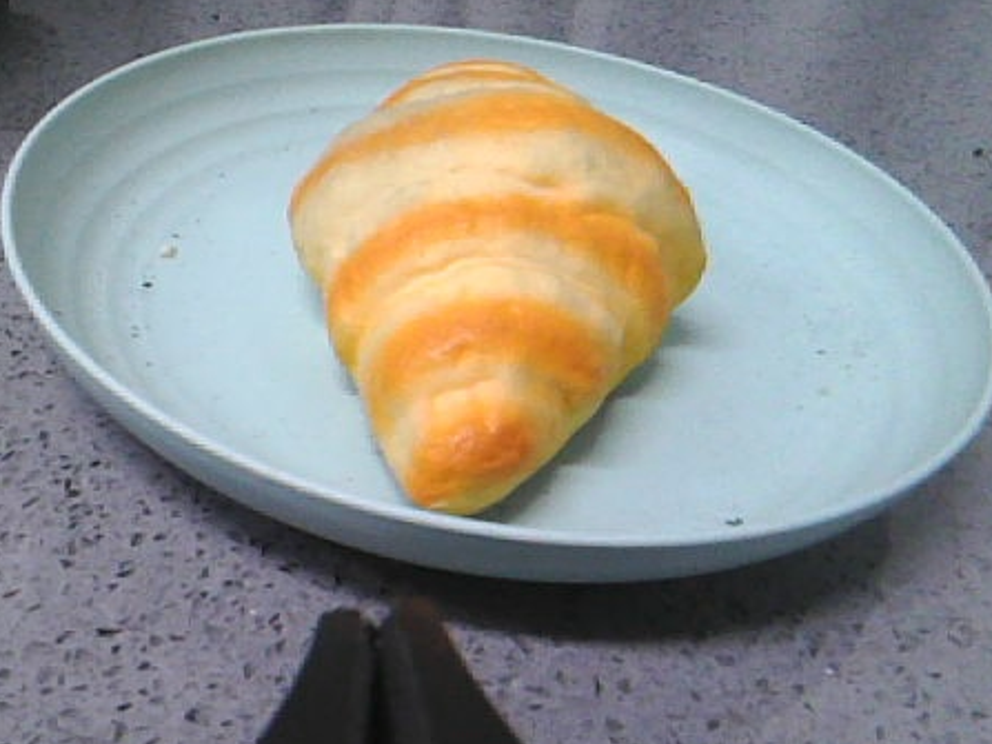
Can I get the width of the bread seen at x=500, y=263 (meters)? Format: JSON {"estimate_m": 0.074}
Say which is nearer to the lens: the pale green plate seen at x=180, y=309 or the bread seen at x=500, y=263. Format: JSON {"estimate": "bread"}
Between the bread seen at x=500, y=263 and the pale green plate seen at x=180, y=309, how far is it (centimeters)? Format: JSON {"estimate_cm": 7.6}
